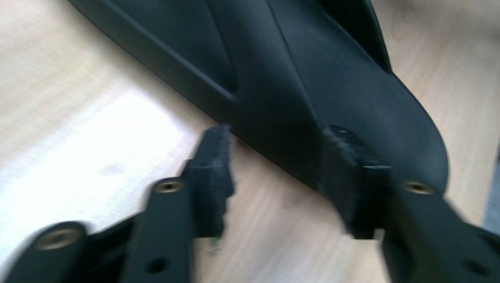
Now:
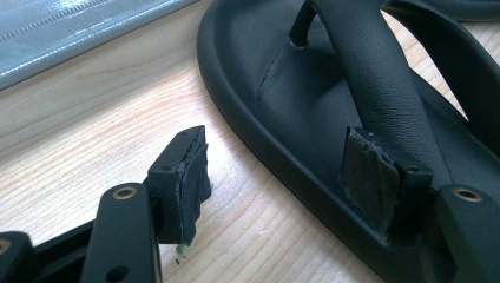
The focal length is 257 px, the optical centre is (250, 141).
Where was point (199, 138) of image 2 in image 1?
on the gripper
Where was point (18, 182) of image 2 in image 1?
out of view
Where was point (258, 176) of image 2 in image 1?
[117, 62]
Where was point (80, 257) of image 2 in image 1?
on the gripper
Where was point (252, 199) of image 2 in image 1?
[110, 84]
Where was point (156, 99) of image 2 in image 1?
out of view
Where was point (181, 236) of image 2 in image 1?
on the gripper
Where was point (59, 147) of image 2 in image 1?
out of view
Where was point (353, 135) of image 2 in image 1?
on the gripper
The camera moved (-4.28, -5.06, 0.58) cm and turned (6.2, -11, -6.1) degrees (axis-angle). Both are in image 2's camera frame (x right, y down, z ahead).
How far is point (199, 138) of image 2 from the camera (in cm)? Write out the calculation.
In image 1: it moves with the camera, so can't triangulate
Depth by eye ≈ 9.4 cm
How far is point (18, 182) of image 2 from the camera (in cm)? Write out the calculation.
In image 1: out of view, so can't triangulate
Depth by eye ≈ 11.9 cm
